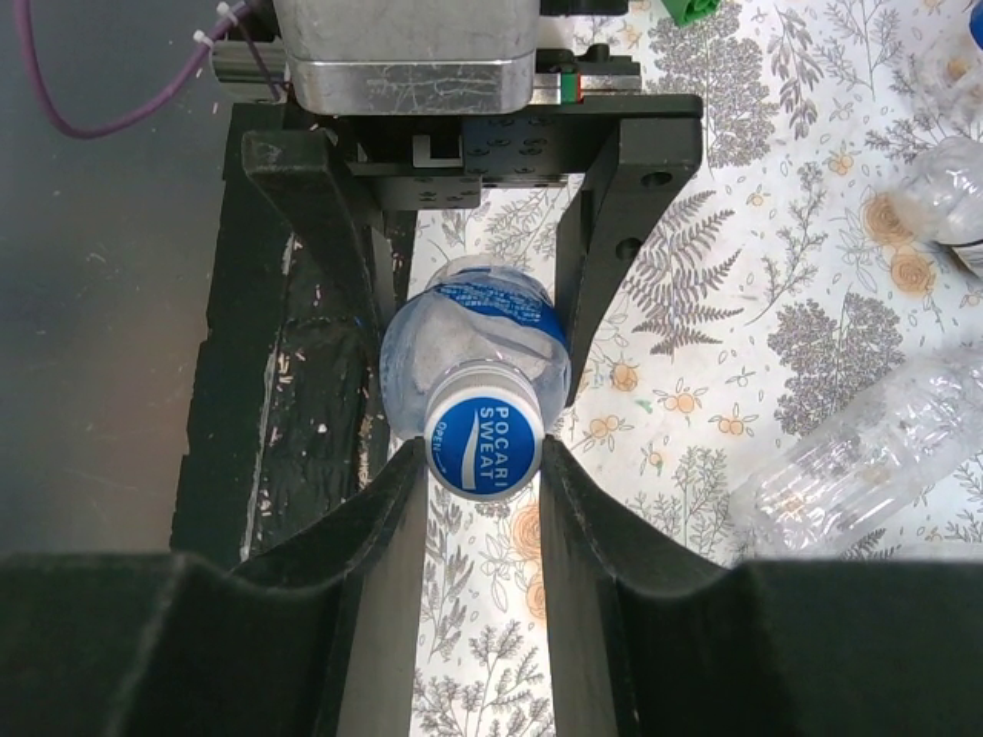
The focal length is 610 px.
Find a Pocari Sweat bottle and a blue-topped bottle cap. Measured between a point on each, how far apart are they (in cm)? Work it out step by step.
Pocari Sweat bottle: at (476, 360), depth ≈ 16.3 cm
Blue-topped bottle cap: at (483, 433), depth ≈ 14.3 cm
Difference in the image plane ≈ 1.8 cm
Depth difference = 16.3 - 14.3 = 2.0 cm
Total distance = √(difference in the image plane² + depth difference²) = √(1.8² + 2.0²) = 2.7 cm
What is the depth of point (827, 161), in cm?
42.9
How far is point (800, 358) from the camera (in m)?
0.406
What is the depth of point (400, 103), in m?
0.102
